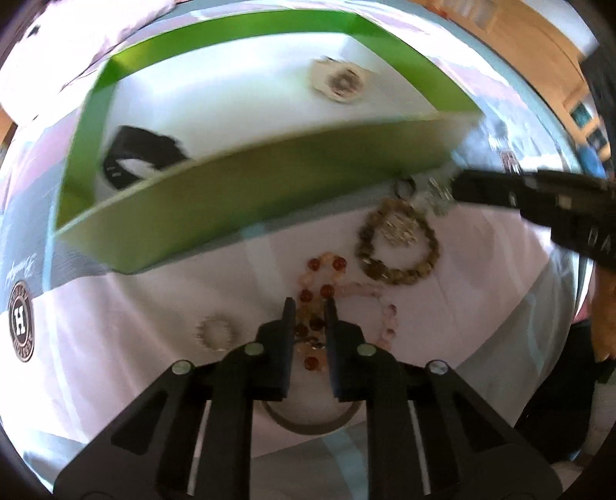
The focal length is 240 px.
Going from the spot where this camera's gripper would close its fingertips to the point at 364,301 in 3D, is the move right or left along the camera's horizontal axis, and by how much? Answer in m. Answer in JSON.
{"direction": "right", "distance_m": 0.034}

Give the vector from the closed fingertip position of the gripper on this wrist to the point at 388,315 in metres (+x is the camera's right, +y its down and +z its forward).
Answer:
(0.050, 0.009, 0.006)

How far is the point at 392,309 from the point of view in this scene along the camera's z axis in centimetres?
13.8

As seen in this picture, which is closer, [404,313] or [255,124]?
[404,313]

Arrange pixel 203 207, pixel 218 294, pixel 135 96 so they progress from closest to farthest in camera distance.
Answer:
pixel 203 207 < pixel 218 294 < pixel 135 96

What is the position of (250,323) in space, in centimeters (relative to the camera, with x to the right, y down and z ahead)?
(-3.2, 4.4, 12.5)

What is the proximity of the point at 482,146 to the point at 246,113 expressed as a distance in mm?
271

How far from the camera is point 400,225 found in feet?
0.519

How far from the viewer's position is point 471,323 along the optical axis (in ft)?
0.463

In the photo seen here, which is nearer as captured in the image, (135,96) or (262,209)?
(262,209)

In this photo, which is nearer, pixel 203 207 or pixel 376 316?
pixel 203 207

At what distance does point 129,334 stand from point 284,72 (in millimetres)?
277

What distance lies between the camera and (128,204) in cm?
7.2

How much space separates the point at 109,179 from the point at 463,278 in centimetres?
25.3

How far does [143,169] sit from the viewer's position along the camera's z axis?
14.7 centimetres

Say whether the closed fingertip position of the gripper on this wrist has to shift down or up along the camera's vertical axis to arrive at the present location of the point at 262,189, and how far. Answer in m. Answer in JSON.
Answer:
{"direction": "up", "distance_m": 0.062}

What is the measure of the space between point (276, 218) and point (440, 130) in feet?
0.399

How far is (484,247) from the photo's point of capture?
16.6cm

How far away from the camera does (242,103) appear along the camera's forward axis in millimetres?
181

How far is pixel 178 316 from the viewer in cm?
11.9

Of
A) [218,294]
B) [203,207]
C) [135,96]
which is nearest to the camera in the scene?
[203,207]

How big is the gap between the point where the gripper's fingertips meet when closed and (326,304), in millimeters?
17

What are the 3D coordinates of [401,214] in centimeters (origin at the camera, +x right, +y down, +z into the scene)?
(6.8, -2.2, 16.2)

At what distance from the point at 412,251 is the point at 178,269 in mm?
154

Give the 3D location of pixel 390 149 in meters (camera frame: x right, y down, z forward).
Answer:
(0.048, -0.056, 0.125)

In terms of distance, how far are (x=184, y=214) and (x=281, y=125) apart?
0.120m

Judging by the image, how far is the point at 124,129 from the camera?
0.276 ft
